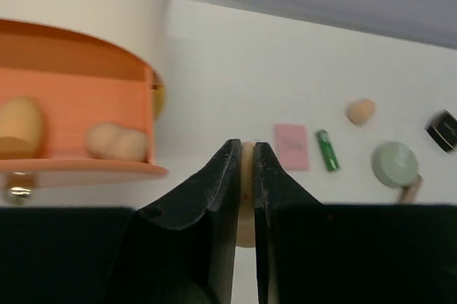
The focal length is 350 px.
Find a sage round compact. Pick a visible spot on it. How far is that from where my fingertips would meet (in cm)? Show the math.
Where the fingertips would meet: at (248, 148), depth ≈ 14.9 cm
Sage round compact: at (393, 160), depth ≈ 57.8 cm
Ahead = object depth − fingertip depth = 57.8 − 14.9 = 42.9 cm
Right of the fingertips ≈ 22.7 cm
Down from the fingertips ≈ 7.0 cm
Distance = √(ahead² + right² + down²) = √(42.9² + 22.7² + 7.0²) = 49.0 cm
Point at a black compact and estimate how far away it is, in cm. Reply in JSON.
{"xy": [446, 132], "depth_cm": 65.7}
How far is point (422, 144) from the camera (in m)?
0.647
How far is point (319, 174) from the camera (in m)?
0.555
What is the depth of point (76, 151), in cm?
29.3
